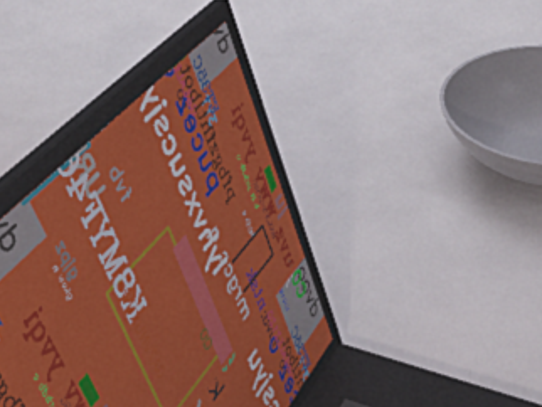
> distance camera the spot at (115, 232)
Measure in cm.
42.2
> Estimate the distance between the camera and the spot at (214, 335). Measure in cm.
48.1
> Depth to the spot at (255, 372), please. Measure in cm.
51.0
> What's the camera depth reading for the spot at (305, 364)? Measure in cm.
55.1
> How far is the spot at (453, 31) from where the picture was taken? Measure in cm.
90.5
